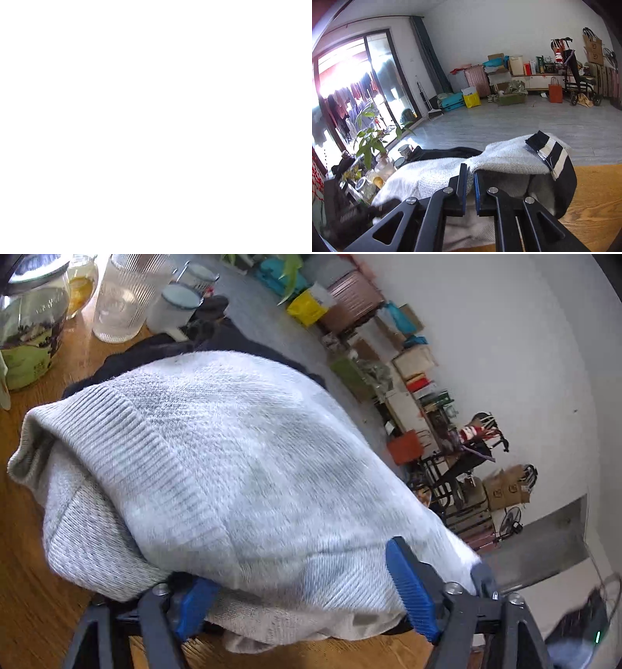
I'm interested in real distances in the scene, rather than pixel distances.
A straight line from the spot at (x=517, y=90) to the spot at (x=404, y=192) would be 194 centimetres long.
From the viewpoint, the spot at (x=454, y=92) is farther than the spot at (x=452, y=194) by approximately 295 centimetres.
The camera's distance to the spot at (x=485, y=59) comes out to 224 centimetres.
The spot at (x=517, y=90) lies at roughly 169 centimetres from the camera.
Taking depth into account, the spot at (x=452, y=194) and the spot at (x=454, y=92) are 318 centimetres apart.
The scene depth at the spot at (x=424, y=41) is 230 centimetres.
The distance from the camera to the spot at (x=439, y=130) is 191 centimetres.
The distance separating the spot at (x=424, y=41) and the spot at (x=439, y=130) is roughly 254 centimetres.
